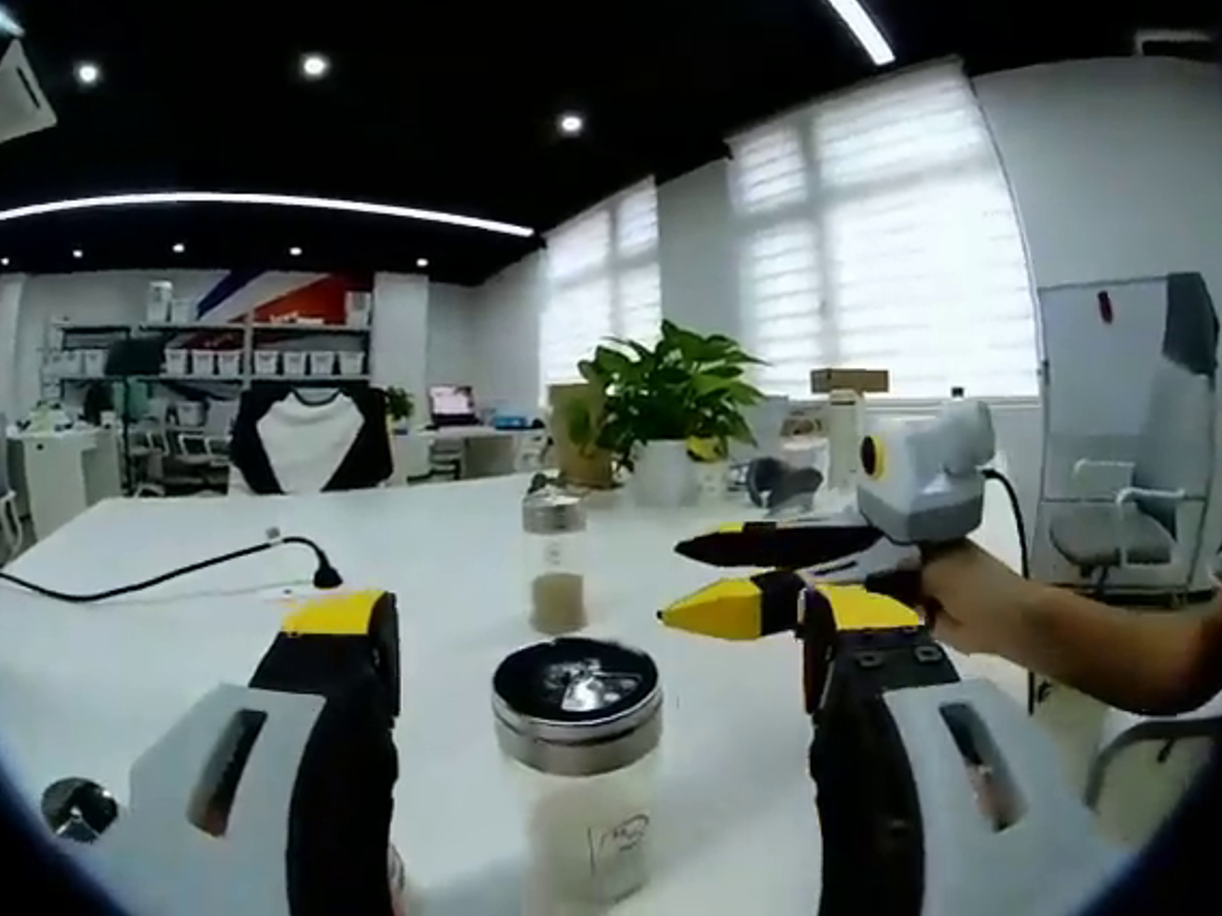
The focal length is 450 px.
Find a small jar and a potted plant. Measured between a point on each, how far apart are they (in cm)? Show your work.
Small jar: at (554, 514), depth ≈ 36.3 cm
Potted plant: at (679, 391), depth ≈ 85.1 cm
Offset across the image ≈ 21.2 cm
Depth offset = 85.1 - 36.3 = 48.8 cm
Distance = √(offset across the image² + depth offset²) = √(21.2² + 48.8²) = 53.2 cm
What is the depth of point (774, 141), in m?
2.325
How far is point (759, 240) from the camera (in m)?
2.479
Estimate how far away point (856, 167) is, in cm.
194.8
